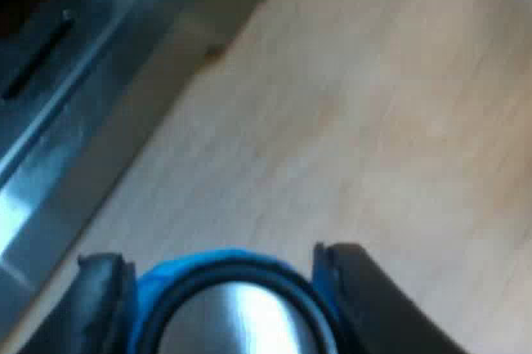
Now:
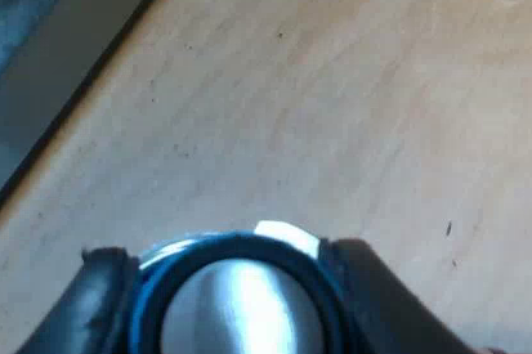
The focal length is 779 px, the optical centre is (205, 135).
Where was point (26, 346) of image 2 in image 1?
on the gripper
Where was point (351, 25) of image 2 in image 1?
[314, 146]
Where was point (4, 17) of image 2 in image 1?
[43, 161]
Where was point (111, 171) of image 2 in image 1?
hidden
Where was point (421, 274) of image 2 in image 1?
hidden
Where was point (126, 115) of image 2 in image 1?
[132, 221]
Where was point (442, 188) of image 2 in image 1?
hidden
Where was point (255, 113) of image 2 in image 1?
[237, 221]
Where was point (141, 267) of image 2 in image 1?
on the gripper
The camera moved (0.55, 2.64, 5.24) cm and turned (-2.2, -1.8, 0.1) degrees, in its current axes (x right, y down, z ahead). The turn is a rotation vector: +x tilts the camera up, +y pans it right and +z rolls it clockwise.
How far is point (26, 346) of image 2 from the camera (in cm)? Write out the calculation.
In image 1: it moves with the camera, so can't triangulate
Depth ~ 8.9 cm
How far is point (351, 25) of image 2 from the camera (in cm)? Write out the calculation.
In image 1: (314, 146)
Lens distortion: small
Without the rotation = (314, 146) rotated by (2.2, 1.8, -0.1) degrees = (339, 116)
Shift in y = 116 - 25 = 91 px
Pixels from centre = 116 - 135 = -19 px
Depth = (focal length * move down - pixels from centre * move ahead) / shift = (779 * 2.64 - (-19) * 5.24) / 91 = (2056.56 - (-99.56)) / 91 = 2156.12 / 91 = 23.7 cm
